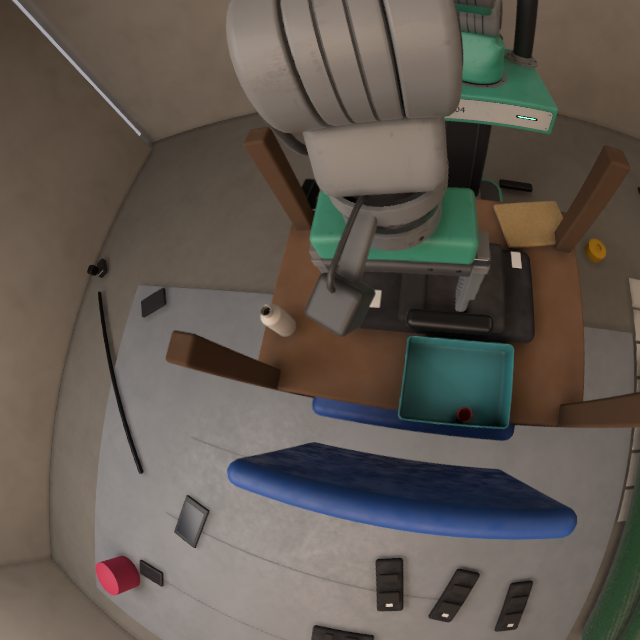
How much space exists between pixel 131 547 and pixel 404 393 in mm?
2044

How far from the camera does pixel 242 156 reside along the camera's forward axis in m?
2.042

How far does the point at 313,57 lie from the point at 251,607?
1.884 meters

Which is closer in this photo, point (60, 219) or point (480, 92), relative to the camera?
point (480, 92)

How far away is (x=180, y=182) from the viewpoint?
2.172m

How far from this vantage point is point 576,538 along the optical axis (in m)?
0.793

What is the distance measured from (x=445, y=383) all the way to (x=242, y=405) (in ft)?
3.669

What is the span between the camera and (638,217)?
3.619 feet

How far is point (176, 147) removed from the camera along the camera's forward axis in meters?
2.409

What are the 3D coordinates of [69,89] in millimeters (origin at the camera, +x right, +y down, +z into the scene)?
(-2091, -1924, 1448)

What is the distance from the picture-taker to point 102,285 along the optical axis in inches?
82.30

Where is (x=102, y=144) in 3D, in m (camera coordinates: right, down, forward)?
(-1.954, -1.576, 1.982)

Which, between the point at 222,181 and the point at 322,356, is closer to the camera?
the point at 322,356

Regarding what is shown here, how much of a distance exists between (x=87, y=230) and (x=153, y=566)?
261.1 cm

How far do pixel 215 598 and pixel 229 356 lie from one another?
5.450 ft

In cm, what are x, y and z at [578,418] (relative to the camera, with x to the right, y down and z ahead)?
(43.5, 16.6, 37.4)

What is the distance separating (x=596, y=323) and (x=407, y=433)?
1.082 m

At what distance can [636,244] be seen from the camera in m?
1.079

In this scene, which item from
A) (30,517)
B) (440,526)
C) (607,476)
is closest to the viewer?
(440,526)

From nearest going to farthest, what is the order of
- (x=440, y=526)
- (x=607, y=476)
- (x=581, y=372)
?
(x=440, y=526)
(x=581, y=372)
(x=607, y=476)

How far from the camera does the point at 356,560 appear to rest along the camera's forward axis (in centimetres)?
106.3

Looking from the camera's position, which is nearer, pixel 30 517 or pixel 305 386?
pixel 305 386

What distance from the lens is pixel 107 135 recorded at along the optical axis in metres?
1.998
